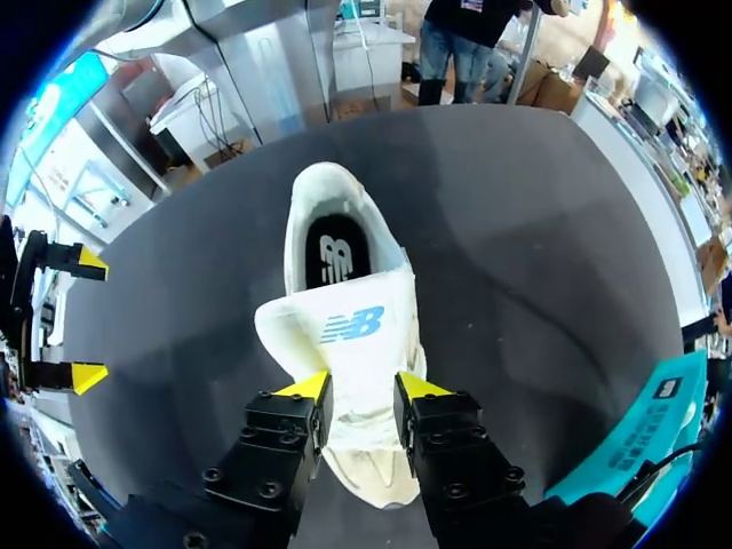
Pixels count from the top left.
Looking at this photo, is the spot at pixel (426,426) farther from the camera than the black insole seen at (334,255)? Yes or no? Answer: No
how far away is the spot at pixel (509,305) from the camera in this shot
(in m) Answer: About 0.24 m
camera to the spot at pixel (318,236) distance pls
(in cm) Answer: About 21 cm
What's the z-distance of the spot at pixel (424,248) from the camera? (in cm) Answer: About 26 cm
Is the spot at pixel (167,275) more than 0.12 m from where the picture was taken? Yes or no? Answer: Yes
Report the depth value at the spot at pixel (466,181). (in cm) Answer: About 30 cm
